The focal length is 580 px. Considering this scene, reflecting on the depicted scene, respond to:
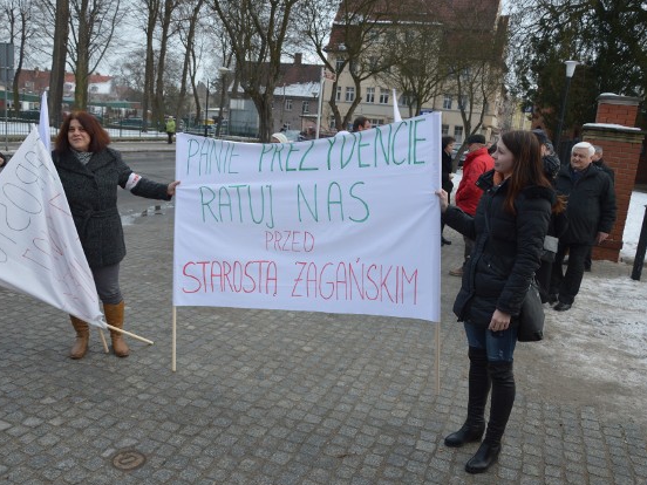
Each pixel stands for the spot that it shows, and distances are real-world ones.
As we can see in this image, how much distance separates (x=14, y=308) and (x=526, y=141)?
468cm

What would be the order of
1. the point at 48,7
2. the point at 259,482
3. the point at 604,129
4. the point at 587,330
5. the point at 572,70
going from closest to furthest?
the point at 259,482, the point at 587,330, the point at 604,129, the point at 572,70, the point at 48,7

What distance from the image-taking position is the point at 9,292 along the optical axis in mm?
5827

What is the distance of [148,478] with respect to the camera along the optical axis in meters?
2.97

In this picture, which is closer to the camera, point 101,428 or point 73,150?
point 101,428

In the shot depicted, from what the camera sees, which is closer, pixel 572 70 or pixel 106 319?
pixel 106 319

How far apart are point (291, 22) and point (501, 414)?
23612mm

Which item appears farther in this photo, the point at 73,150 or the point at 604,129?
the point at 604,129

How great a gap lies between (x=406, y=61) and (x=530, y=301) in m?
25.7

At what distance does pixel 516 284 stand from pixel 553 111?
21720 millimetres

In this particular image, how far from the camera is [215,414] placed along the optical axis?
369cm

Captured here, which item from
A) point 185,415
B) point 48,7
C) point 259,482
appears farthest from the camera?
point 48,7

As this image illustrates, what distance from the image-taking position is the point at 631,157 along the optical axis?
9463 millimetres

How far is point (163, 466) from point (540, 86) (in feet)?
74.1

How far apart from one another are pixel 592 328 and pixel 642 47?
18.2m

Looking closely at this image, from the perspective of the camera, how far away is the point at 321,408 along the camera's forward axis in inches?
152

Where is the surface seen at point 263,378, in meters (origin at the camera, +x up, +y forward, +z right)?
(-1.00, 4.27, -0.44)

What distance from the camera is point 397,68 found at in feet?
98.7

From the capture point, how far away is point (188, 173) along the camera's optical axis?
163 inches

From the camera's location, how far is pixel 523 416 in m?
3.96

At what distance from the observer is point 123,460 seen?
122 inches

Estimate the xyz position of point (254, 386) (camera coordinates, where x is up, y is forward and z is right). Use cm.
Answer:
(-102, 414, -49)

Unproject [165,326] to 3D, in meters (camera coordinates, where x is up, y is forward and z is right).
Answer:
(-0.75, 5.22, -1.42)
